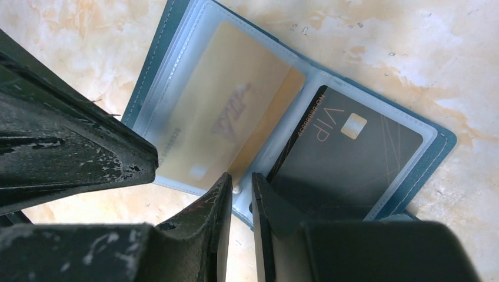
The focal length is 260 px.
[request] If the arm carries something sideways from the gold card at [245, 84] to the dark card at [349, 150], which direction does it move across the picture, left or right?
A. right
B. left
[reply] A.
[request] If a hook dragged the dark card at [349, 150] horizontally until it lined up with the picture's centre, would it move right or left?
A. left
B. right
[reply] A.
